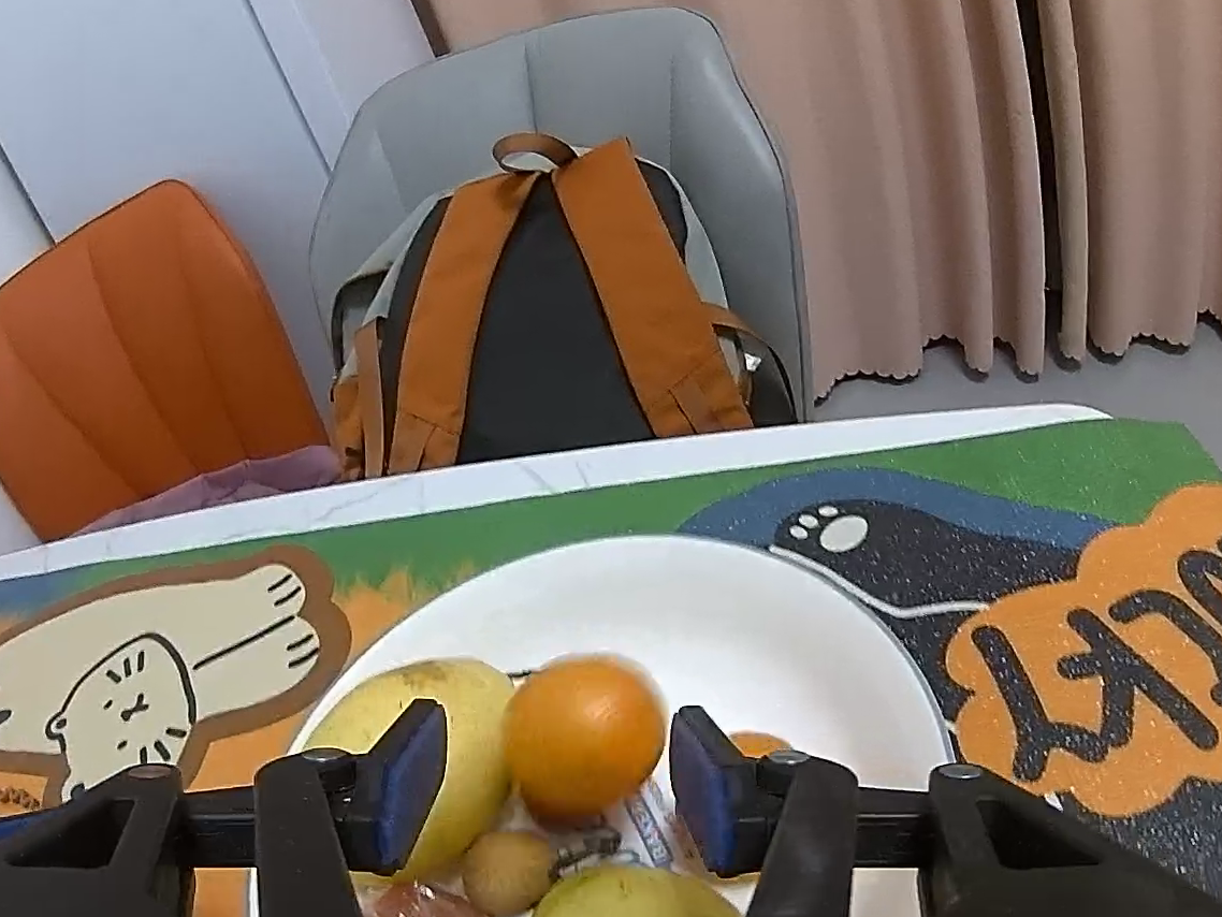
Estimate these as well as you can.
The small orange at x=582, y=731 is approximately 0.05 metres in width.
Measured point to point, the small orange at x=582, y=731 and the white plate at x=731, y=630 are 0.07 metres apart.
